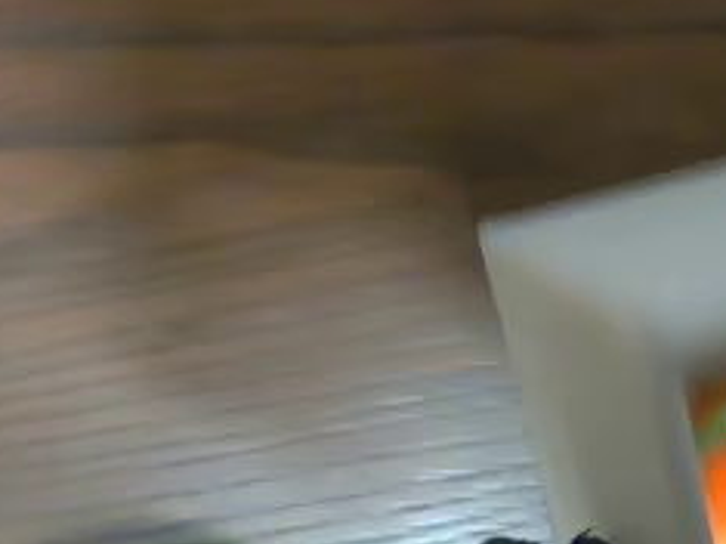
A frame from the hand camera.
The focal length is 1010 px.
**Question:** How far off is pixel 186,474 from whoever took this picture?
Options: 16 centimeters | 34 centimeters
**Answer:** 16 centimeters

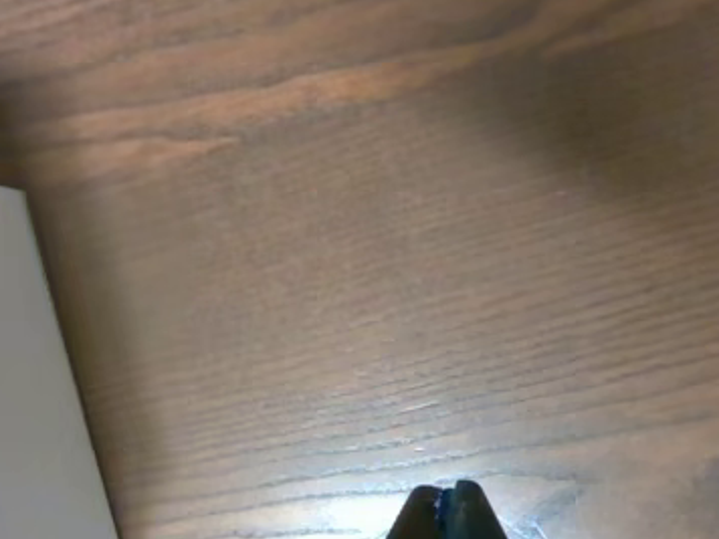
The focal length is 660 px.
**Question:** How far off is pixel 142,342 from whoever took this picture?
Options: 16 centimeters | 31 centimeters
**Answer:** 31 centimeters

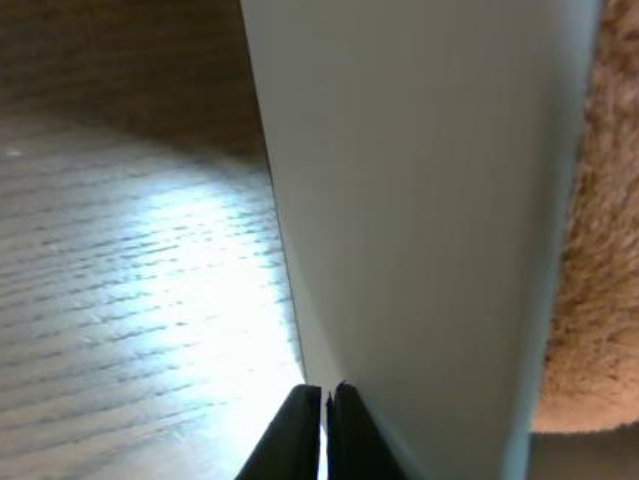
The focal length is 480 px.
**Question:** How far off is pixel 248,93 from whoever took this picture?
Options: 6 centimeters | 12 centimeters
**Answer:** 12 centimeters

